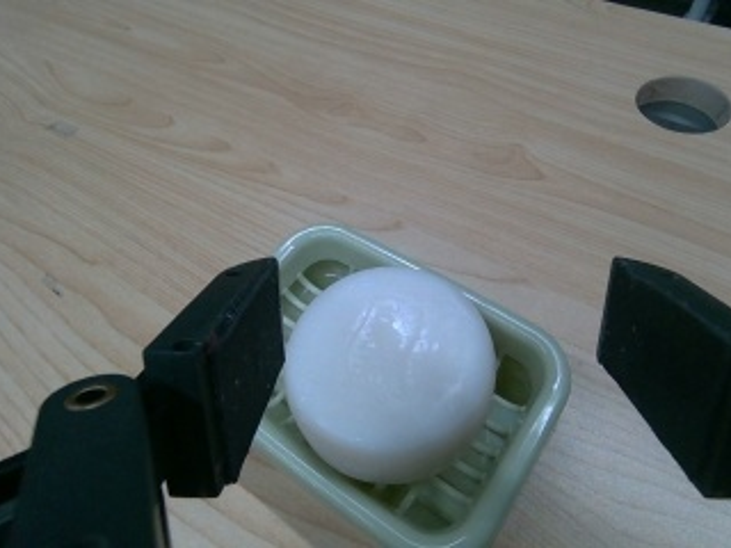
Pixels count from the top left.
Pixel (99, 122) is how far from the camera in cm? 32.3 cm.
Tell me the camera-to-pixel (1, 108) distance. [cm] 34.6 cm.
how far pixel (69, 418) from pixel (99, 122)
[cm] 31.2 cm.
